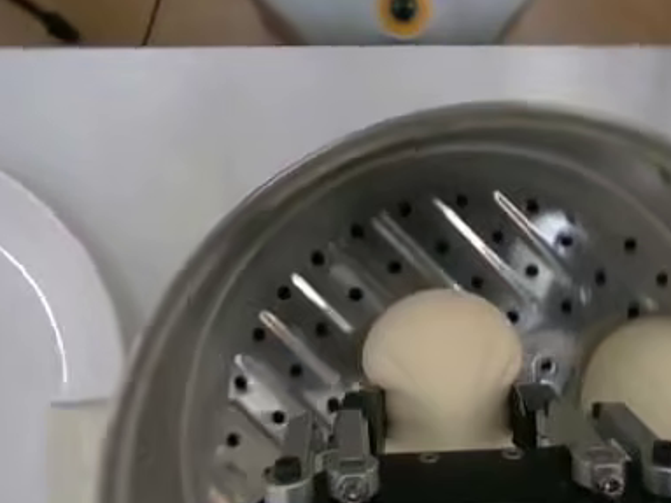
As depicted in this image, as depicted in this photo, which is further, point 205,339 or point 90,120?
point 90,120

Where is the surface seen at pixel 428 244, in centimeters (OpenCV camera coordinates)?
(4.6, -0.3, 27.8)

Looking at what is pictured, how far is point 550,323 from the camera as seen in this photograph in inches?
10.94

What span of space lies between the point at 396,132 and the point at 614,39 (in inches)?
43.32

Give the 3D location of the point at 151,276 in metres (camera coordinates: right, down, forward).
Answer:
(-0.128, 0.018, 0.431)

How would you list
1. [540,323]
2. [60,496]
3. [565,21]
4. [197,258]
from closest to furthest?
[197,258]
[60,496]
[540,323]
[565,21]

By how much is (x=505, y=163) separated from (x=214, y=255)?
14.3 cm

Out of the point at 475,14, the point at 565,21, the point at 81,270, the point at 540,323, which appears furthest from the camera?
the point at 565,21

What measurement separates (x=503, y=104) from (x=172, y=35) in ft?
3.499

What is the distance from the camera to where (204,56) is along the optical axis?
1.377ft

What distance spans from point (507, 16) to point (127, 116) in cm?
71.4

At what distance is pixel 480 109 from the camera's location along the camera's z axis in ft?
0.662

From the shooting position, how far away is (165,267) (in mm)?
430

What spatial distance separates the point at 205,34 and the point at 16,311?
843mm

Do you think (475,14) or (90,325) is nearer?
(90,325)

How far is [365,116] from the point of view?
41.8cm

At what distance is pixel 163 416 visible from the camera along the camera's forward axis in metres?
0.262

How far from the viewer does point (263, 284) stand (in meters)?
0.278

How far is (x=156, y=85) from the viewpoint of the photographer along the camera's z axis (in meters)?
0.422

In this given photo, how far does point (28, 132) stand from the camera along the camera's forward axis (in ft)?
1.401

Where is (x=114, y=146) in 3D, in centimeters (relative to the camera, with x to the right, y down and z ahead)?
(-15.0, -7.2, 42.6)

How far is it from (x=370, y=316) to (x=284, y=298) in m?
0.042

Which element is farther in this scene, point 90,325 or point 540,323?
point 90,325
